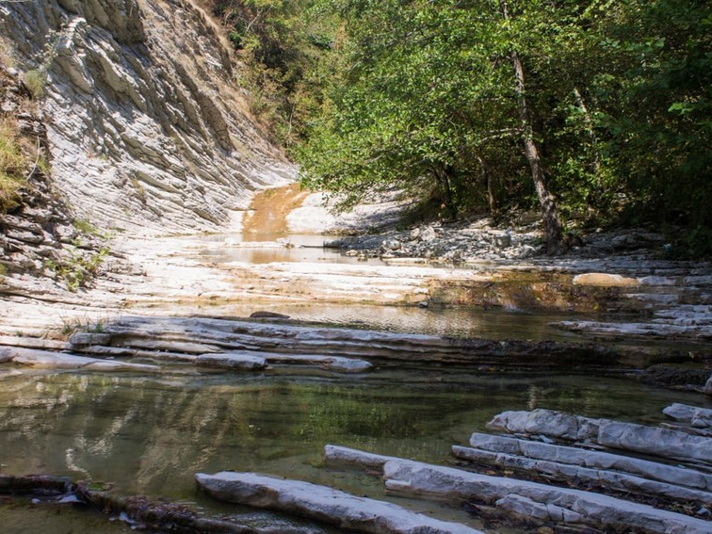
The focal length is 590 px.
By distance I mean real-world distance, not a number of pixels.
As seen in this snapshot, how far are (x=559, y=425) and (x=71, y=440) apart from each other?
3.14 meters

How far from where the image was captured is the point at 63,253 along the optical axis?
7982mm

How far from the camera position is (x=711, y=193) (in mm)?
9872

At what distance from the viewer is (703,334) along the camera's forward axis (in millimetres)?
6875

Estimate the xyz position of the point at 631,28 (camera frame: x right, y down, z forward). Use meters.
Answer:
(4.72, -4.09, 10.24)

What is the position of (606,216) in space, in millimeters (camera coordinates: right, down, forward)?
(6023, -1226, 14363)

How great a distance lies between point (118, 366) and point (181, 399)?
1193 millimetres

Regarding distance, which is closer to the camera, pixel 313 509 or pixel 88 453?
pixel 313 509

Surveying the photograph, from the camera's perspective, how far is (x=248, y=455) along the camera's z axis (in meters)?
3.57

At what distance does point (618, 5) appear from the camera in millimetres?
12780

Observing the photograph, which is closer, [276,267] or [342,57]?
[276,267]

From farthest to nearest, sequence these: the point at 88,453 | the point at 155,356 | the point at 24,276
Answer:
the point at 24,276
the point at 155,356
the point at 88,453

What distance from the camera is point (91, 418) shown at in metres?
4.10

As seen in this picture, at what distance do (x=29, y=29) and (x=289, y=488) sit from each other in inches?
793

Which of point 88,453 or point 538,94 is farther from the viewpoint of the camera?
point 538,94

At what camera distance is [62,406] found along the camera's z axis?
4345mm

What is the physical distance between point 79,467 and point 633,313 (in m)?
7.36

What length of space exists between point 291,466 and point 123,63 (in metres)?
22.6

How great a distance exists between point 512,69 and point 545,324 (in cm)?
838

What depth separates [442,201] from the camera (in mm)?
21465

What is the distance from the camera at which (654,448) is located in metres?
3.59

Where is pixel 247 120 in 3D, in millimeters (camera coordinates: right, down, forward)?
(-6518, -8796, 35004)

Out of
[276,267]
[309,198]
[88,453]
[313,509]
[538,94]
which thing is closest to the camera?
[313,509]
